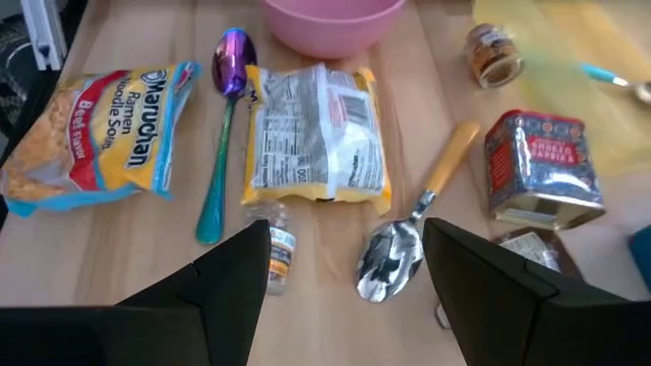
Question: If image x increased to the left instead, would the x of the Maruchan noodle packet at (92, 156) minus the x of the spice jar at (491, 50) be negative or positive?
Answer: Positive

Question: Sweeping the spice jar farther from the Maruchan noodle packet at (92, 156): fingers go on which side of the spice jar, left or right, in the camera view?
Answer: Left

